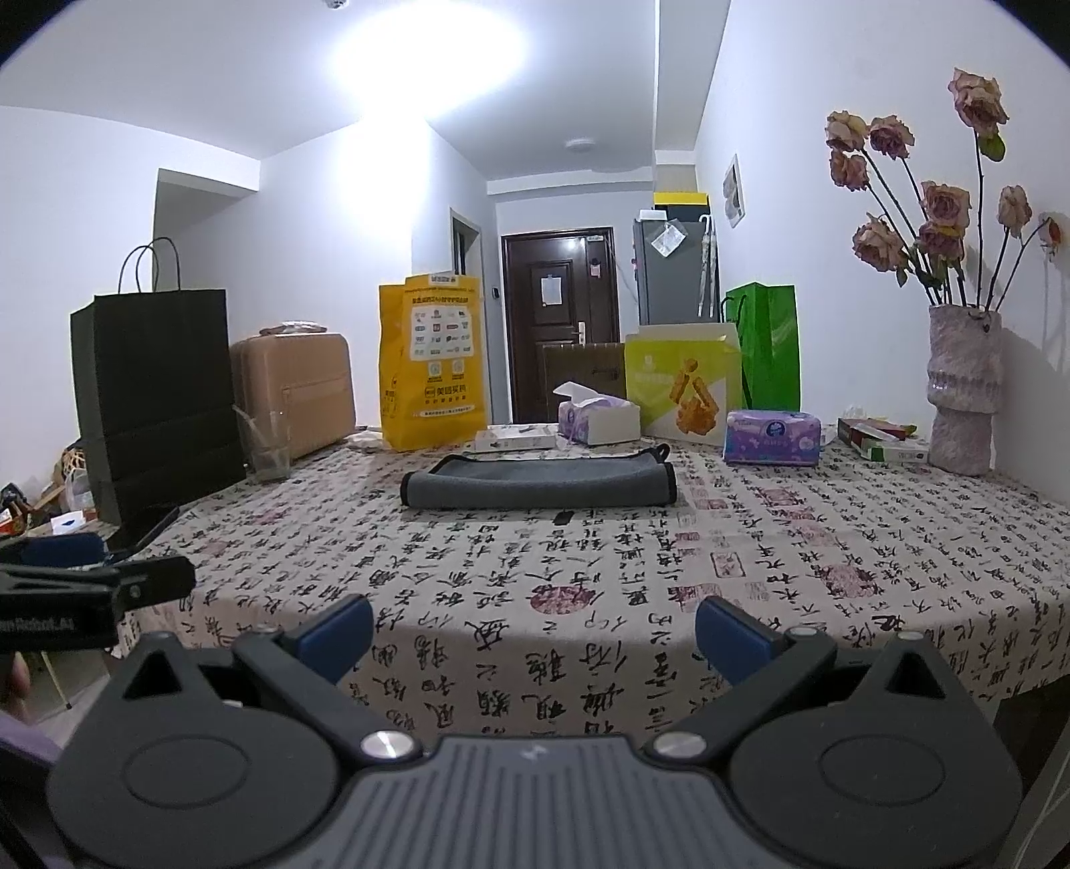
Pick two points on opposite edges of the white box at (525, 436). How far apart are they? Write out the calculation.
Real span ~ 13.4 cm
Edge pixels: (474, 440), (556, 435)
Span in pixels = sqrt((556 - 474)**2 + (440 - 435)**2) = 82 px
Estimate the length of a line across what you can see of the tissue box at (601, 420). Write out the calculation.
Real span ~ 15.2 cm
Edge pixels: (558, 406), (639, 433)
Span in pixels = sqrt((639 - 558)**2 + (433 - 406)**2) = 85 px
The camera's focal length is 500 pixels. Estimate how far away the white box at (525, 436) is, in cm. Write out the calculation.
Depth = focal length * real span / span in pixels = 500 * 13.4 / 82 = 81.7 cm
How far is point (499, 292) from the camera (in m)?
4.928
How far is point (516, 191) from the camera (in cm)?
439.6
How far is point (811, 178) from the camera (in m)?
1.145
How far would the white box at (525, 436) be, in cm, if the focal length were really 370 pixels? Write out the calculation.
Depth = focal length * real span / span in pixels = 370 * 13.4 / 82 = 60.5 cm
